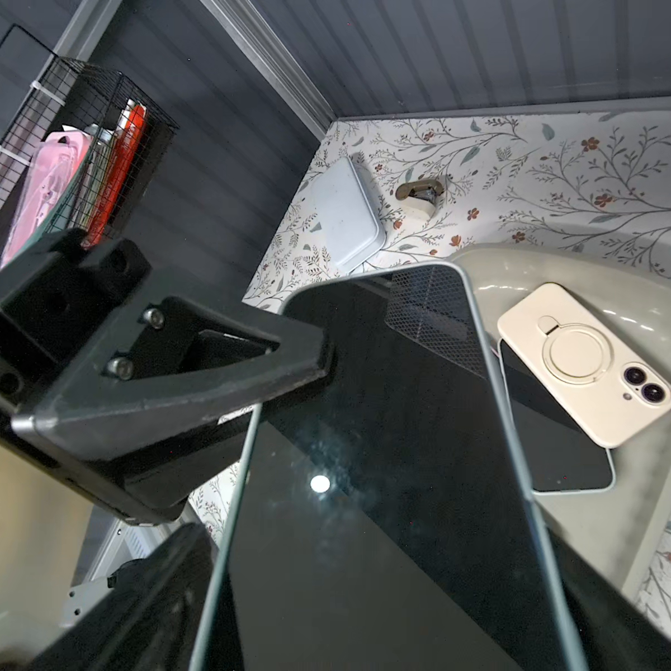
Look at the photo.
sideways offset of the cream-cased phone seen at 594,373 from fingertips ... right: 8.0 in
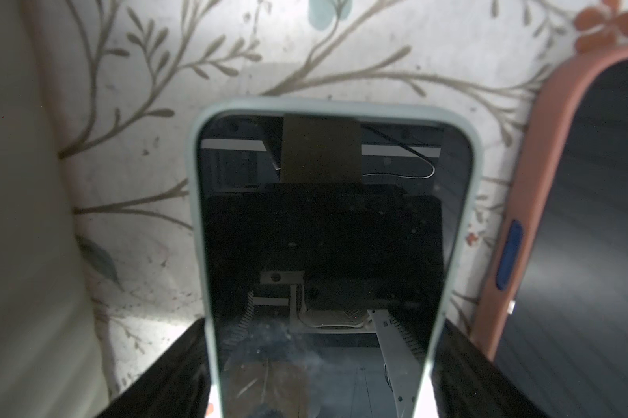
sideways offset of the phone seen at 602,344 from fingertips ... right: 3.5 in
